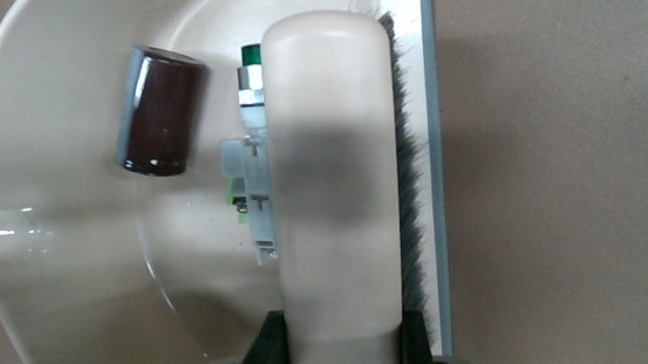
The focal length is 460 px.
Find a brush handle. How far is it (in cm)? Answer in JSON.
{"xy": [326, 59], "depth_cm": 12.8}
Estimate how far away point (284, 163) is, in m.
0.14
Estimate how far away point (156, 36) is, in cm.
20.1
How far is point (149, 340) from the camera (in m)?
0.21
